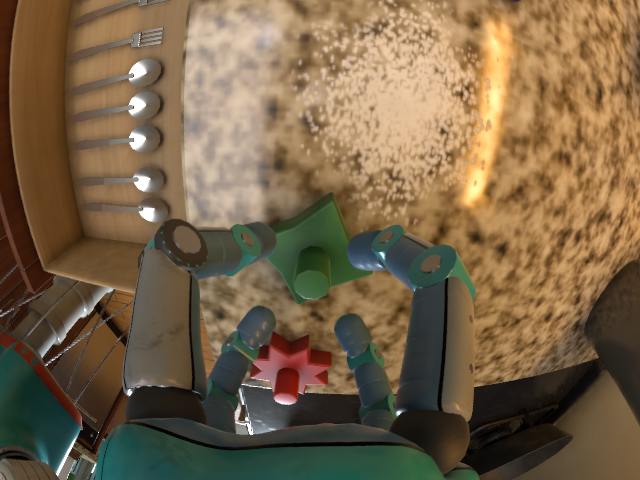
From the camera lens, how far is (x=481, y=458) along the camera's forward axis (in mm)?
286

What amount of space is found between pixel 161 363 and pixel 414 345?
4.9 cm

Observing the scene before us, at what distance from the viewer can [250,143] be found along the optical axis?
5.42 inches

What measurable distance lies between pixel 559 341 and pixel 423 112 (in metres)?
0.293

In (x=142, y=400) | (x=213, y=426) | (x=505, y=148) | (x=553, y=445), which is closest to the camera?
(x=142, y=400)

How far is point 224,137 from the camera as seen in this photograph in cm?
13.6

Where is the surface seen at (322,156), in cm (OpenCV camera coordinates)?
(0.1, -4.4, 14.1)

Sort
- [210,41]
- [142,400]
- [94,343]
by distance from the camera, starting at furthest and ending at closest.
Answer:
[94,343]
[210,41]
[142,400]

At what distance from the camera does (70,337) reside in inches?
41.80

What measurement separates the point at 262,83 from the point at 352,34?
0.052 m

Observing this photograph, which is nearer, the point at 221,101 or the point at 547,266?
the point at 221,101

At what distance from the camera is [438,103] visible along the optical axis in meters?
0.124

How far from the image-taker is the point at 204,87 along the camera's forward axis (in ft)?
0.404

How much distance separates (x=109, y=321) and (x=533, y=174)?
2149 millimetres

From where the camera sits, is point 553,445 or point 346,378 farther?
point 553,445

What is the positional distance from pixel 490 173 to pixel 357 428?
0.523 feet

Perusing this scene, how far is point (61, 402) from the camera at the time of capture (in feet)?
0.961

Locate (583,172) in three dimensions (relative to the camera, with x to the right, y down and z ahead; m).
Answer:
(0.192, -0.049, 0.134)

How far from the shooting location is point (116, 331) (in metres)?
1.498

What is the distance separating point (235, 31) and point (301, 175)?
8.7cm

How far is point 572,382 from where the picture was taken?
1.020ft

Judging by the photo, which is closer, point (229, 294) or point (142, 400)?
point (142, 400)

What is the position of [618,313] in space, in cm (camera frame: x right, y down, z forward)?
(30.1, 7.4, 15.6)
